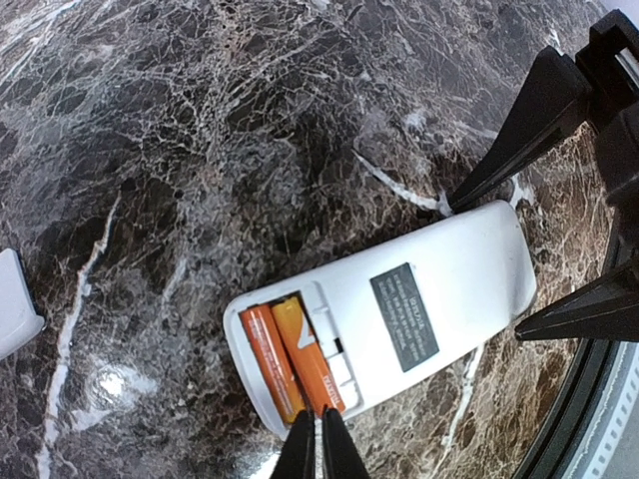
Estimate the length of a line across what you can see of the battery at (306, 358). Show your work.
Actual size: about 1.0 cm
Edge pixels: (292, 365), (320, 352)
Size in pixels = sqrt((320 - 292)^2 + (365 - 352)^2) = 31 px
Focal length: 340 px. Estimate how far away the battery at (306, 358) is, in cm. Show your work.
Depth = focal length * actual size / size in pixels = 340 * 1.0 / 31 = 11.0 cm
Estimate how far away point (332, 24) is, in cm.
14.8
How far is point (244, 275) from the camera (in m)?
0.123
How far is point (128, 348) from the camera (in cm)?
10.9
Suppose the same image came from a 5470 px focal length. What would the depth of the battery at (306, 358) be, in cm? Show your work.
Depth = focal length * actual size / size in pixels = 5470 * 1.0 / 31 = 176.5 cm
